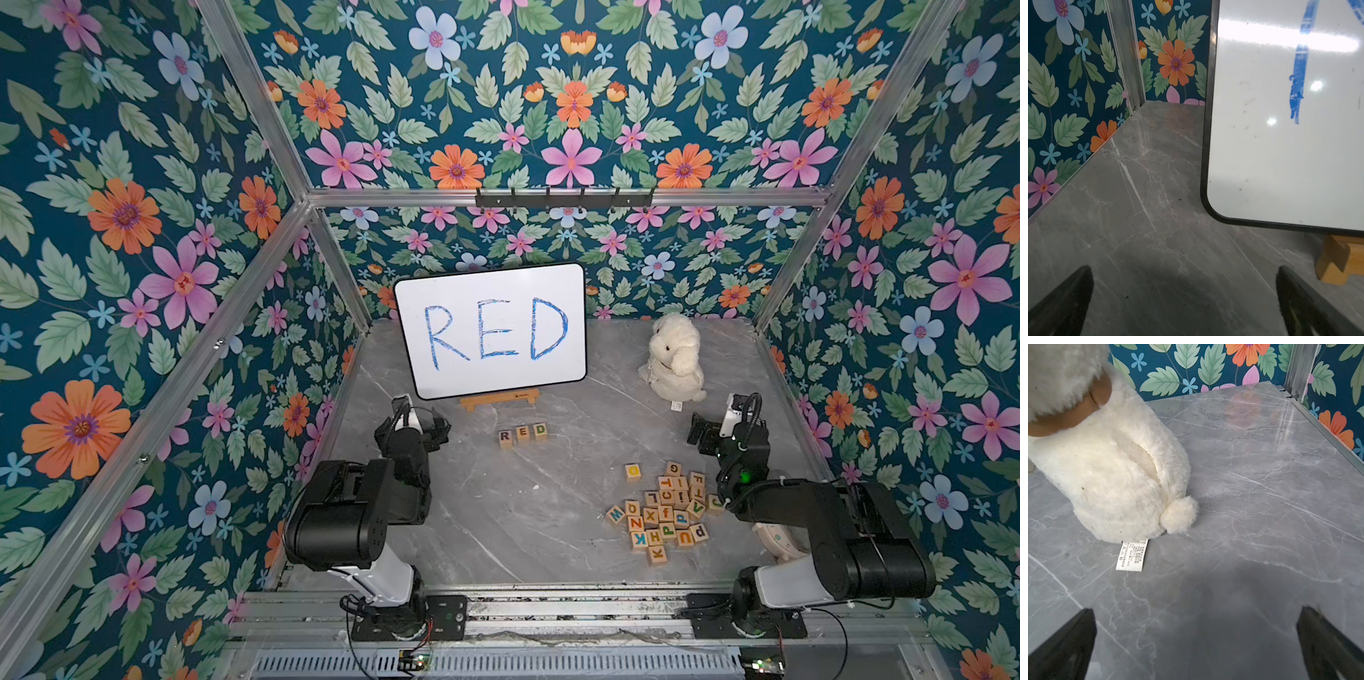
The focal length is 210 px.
Q: Along the line the hand is pointing, how far ahead of the fingertips does the white plush dog seen at [1094, 466] lie? Use centimeters.
A: 7.5 centimetres
Q: The white plush dog seen at [1094, 466] sits on which side of the fingers, left or right?
A: Left
Q: How far above or below the gripper's pointing line is the white plush dog seen at [1094, 466] in the wrist camera image? Use centimeters.
A: 4.5 centimetres up
